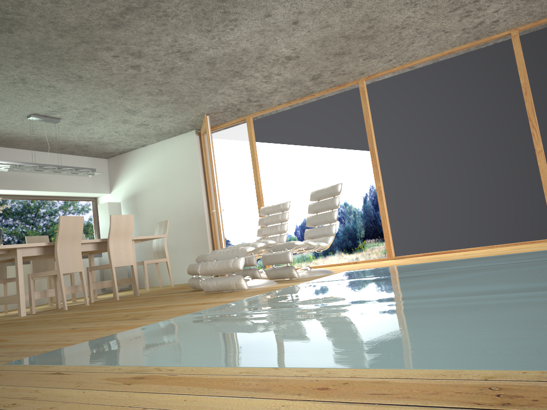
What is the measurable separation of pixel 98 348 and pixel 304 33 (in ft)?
12.3

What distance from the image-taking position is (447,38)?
17.8ft

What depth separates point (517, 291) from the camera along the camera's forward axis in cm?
201

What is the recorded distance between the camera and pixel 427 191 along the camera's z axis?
590cm

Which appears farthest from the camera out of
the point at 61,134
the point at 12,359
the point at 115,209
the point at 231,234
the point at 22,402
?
the point at 231,234

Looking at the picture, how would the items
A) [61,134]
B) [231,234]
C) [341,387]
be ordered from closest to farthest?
[341,387], [61,134], [231,234]

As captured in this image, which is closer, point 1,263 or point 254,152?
point 1,263

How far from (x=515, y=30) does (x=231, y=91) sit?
345 centimetres

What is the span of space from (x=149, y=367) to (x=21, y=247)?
13.7 ft

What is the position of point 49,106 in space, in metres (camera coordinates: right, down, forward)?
(-2.76, -1.04, 5.84)

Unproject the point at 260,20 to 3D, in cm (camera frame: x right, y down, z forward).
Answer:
(-12, -159, 442)

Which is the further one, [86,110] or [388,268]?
[86,110]

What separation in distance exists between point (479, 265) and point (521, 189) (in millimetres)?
2269

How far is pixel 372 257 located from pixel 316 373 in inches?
206

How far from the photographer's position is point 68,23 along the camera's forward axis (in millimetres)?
4017

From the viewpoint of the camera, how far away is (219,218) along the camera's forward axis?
22.2 feet

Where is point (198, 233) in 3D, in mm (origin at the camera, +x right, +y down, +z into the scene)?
(-1201, 689, 7629)

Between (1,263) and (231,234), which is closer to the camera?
(1,263)

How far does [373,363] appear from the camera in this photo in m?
1.17

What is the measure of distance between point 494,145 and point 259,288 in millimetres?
3264

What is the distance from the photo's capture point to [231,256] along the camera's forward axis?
442 centimetres

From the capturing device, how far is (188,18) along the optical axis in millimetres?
4210

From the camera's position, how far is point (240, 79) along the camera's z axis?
583cm
